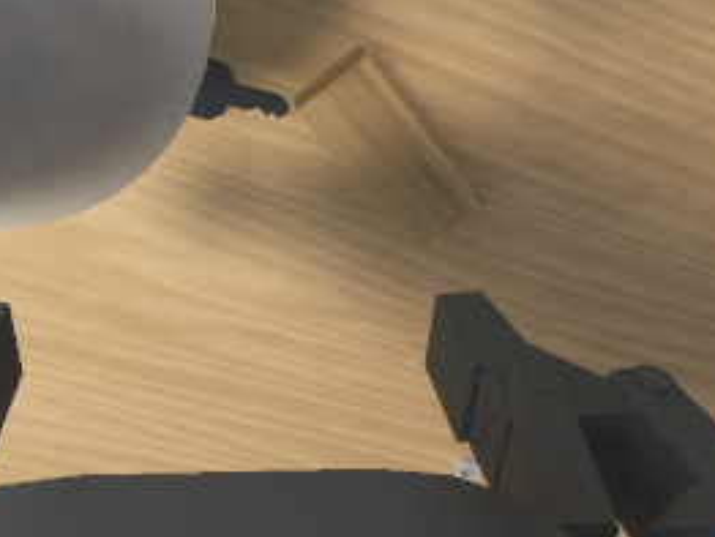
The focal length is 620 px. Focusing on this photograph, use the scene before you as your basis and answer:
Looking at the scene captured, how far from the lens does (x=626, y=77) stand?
0.21m

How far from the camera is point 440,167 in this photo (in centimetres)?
20.2

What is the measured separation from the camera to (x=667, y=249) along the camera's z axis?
25.7 cm

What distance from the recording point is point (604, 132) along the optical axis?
0.730 ft

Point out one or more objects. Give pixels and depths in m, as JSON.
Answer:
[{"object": "key", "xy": [230, 94], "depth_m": 0.185}, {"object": "block", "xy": [388, 148], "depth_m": 0.195}]

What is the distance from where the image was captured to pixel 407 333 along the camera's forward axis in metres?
0.26
